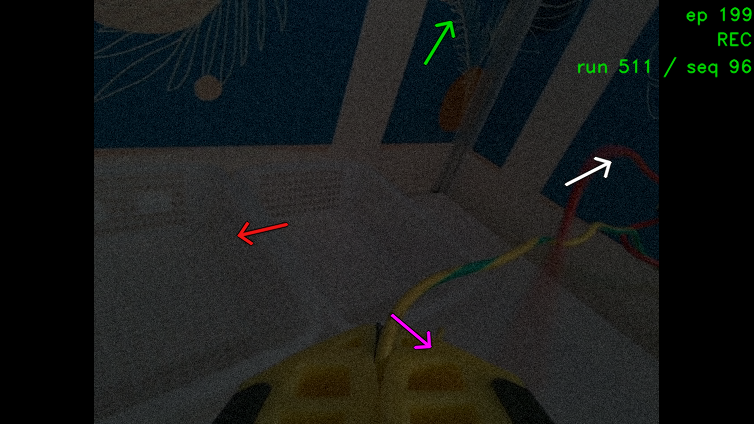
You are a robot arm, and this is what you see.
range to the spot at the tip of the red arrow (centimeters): 45.9
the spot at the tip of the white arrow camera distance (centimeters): 68.4
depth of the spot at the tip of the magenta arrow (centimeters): 7.7
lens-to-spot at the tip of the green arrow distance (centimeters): 67.1
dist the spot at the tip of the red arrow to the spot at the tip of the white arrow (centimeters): 68.7
